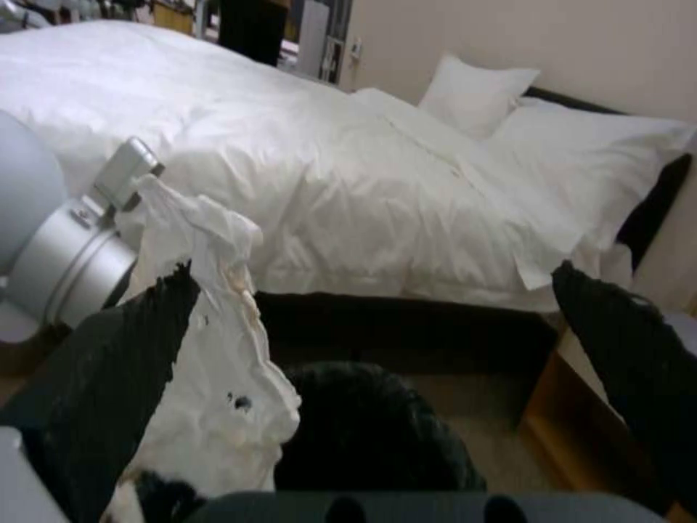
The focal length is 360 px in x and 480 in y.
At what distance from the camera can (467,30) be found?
88.34 inches

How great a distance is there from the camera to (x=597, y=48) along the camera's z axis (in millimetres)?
1462

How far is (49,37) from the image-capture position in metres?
0.889

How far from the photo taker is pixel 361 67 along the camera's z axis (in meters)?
3.931

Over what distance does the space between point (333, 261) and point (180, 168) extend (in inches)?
13.42

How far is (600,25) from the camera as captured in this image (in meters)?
1.452

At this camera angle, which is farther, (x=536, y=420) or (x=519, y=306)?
(x=536, y=420)

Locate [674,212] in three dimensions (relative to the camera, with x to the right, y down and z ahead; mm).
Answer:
(1096, -128, 1184)

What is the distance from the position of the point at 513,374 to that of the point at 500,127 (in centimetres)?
82.5

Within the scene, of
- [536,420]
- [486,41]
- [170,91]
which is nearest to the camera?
[170,91]

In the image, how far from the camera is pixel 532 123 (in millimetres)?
1484

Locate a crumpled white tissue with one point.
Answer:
[218, 349]

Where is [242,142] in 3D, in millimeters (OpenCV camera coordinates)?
(-223, -185, 719)

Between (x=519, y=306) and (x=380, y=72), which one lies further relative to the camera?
(x=380, y=72)

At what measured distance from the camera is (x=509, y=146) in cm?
145.0

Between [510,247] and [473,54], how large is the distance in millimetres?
1584

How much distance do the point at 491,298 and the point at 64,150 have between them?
3.199 feet

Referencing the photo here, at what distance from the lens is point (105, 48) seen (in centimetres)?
97.9
